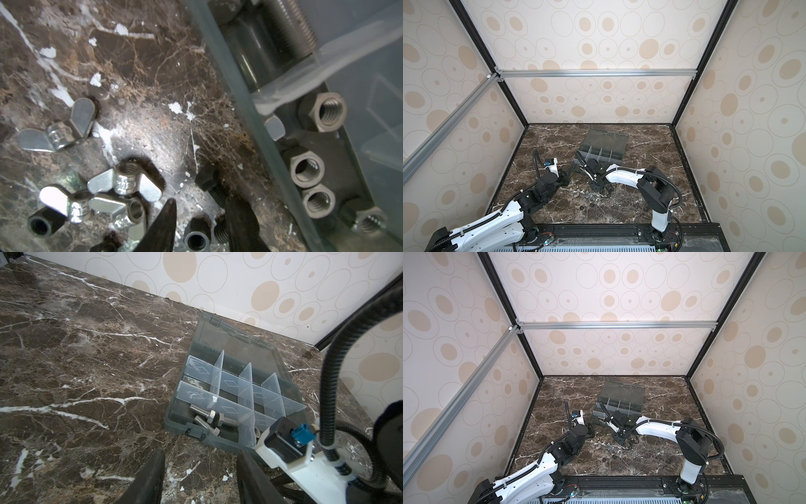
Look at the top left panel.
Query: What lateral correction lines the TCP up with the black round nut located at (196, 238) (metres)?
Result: 0.003 m left
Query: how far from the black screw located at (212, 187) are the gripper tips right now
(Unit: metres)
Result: 0.016 m
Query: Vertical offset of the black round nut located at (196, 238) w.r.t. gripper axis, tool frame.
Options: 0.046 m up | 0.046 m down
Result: 0.046 m down
